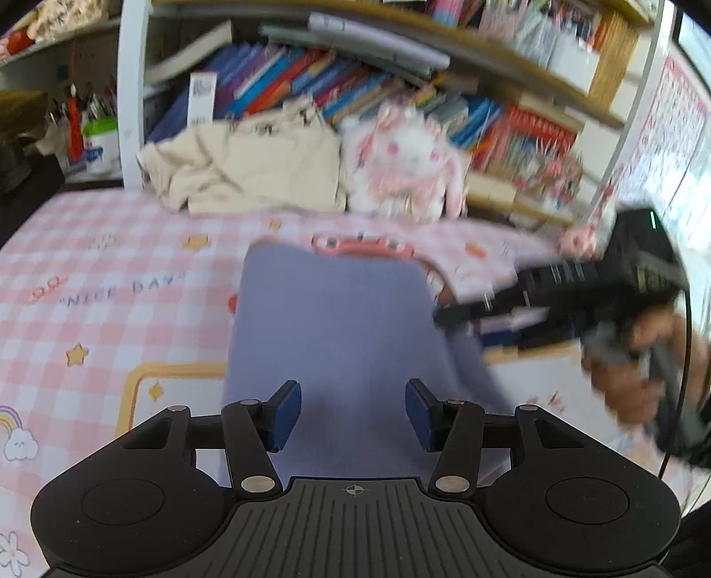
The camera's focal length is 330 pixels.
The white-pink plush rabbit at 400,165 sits 17.2 inches from the camera.
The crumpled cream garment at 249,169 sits 17.0 inches from the camera.
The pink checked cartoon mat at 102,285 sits 11.1 inches from the camera.
